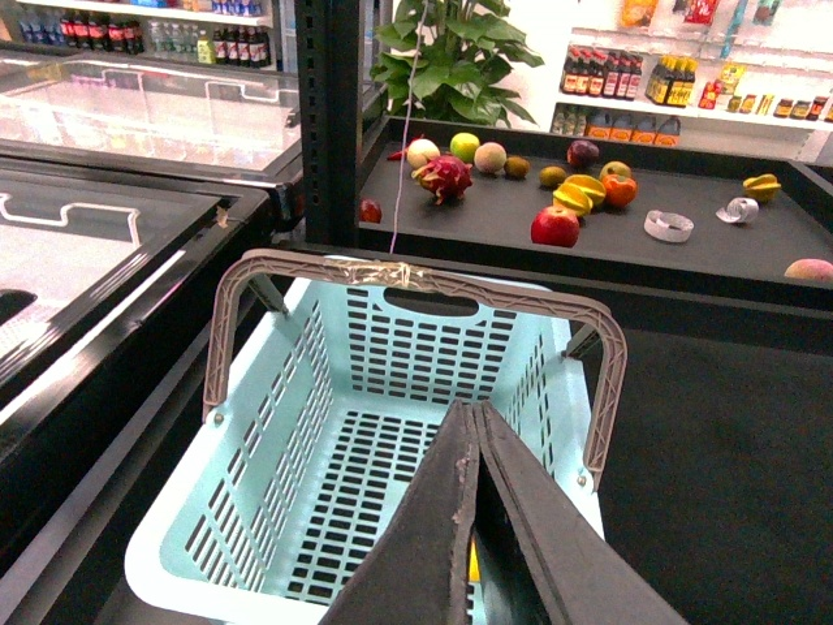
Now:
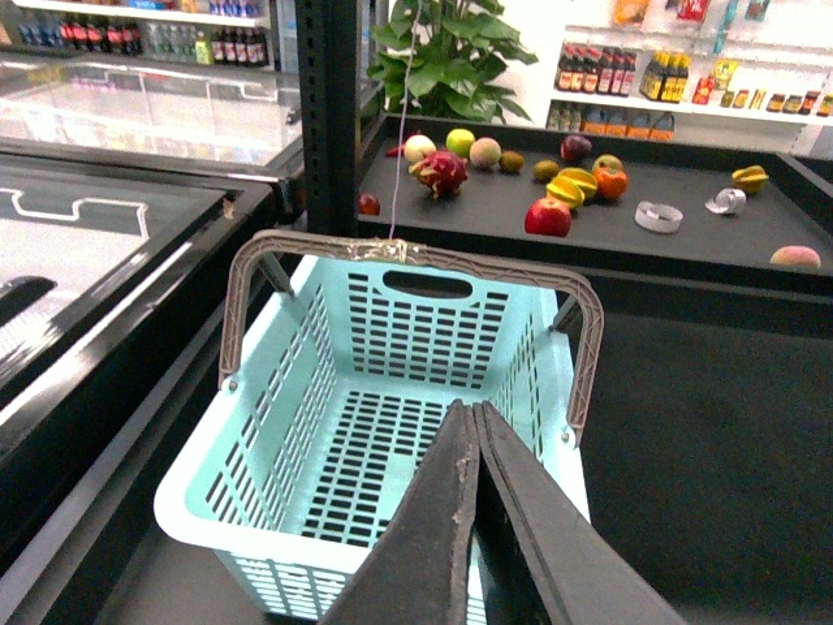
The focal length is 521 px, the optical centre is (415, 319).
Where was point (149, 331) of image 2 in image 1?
[133, 349]
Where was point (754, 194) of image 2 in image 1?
[765, 203]
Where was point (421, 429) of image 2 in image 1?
[422, 453]
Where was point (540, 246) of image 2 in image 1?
[548, 257]
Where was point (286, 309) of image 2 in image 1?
[280, 329]
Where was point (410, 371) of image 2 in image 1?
[412, 391]
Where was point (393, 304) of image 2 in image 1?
[394, 321]
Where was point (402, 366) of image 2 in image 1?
[403, 385]
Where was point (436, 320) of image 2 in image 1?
[440, 339]
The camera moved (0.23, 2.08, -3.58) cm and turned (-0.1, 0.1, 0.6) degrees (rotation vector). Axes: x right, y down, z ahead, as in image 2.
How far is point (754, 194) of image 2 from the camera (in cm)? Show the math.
Match in image 1: (765, 203)
Lens distortion: small
Without the rotation = (765, 203) rotated by (0.1, -0.1, -0.6) degrees = (763, 199)
Parallax in x = 763 - 754 = 9 px, too small to triangulate
Depth by eye ≈ 144.0 cm
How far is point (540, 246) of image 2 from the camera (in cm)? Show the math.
Match in image 1: (548, 257)
Lens distortion: small
Without the rotation = (548, 257) rotated by (0.1, -0.1, -0.6) degrees = (546, 255)
Parallax in y = 255 - 246 = 9 px, too small to triangulate
Depth by eye ≈ 97.8 cm
